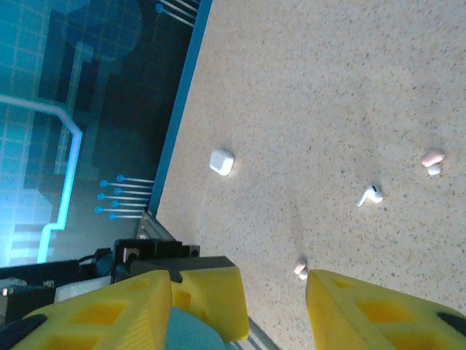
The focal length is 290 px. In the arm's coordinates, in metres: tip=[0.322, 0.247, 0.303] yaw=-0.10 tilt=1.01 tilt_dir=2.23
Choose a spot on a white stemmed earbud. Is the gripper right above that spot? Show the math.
White stemmed earbud: at (370, 195)
Where the gripper would land: (449, 250)
Error right in the image: about -0.068 m
Error up in the image: about 0.063 m
Image right, in the arm's axes = (cos(yaw), sin(yaw)) = (cos(-0.10), sin(-0.10)) = (0.995, -0.100)
Image up, in the arm's axes = (-sin(yaw), cos(yaw)) = (0.100, 0.995)
Move = error right * image right + error up * image up = -0.068 * (0.995, -0.100) + 0.063 * (0.100, 0.995) = (-0.061, 0.069) m
New position = tip + move = (0.322, 0.247) + (-0.061, 0.069) = (0.261, 0.316) m
Length of the move = sqrt((-0.061)^2 + 0.069^2) = 0.092 m
Lined up (within 0.02 m)? 0.092 >= 0.02, so no
